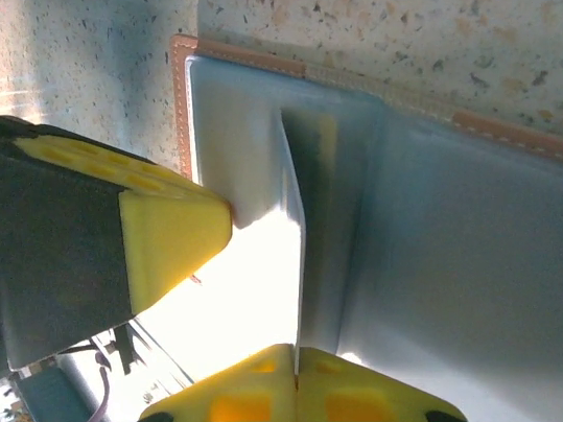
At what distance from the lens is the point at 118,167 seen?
0.413ft

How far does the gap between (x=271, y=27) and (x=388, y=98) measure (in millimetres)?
41

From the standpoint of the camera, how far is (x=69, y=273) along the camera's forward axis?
0.10 m

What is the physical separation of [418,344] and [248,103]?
8.3 centimetres

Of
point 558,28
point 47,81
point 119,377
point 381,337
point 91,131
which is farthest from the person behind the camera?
point 119,377

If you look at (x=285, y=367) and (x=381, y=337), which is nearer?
(x=285, y=367)

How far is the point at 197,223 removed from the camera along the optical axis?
0.399 ft

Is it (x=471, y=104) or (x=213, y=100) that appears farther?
(x=213, y=100)

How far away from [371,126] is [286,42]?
0.04 m

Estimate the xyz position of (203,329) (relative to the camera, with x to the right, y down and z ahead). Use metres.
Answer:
(-0.041, 0.062, 0.213)

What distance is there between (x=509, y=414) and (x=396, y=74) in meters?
0.08

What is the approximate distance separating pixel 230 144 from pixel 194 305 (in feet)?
0.35

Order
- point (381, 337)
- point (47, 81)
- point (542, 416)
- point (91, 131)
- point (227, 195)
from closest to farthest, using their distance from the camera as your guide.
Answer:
point (542, 416) → point (381, 337) → point (227, 195) → point (91, 131) → point (47, 81)

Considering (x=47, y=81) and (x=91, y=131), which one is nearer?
(x=91, y=131)

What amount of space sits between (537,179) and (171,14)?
0.13m

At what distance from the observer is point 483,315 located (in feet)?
0.30

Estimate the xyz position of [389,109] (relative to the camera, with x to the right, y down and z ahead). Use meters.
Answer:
(0.025, -0.023, 0.094)

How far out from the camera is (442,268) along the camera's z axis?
9.5 cm

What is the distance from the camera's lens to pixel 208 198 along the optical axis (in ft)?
0.42

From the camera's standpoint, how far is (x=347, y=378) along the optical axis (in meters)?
0.07

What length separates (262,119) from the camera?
0.390 feet

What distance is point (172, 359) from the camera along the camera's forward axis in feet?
0.88

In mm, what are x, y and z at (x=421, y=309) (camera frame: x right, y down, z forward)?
(36, 25, 103)
